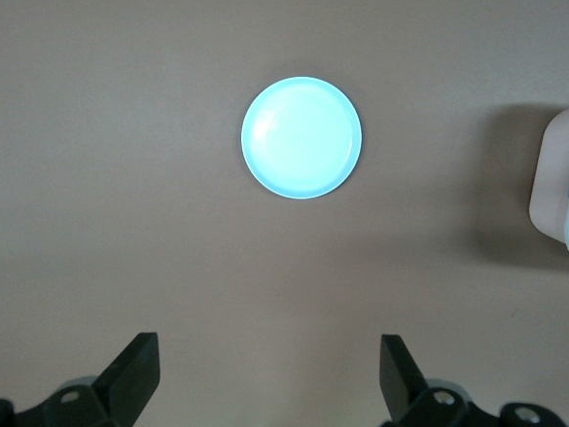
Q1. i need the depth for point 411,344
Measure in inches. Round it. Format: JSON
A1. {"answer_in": 25}

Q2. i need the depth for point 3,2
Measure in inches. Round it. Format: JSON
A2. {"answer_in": 24}

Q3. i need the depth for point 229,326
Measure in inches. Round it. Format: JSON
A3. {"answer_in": 26}

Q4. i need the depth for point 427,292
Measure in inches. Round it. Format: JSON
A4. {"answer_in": 25}

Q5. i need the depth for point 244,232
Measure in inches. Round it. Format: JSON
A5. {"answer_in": 25}

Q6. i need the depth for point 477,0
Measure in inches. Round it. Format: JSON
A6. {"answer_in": 21}

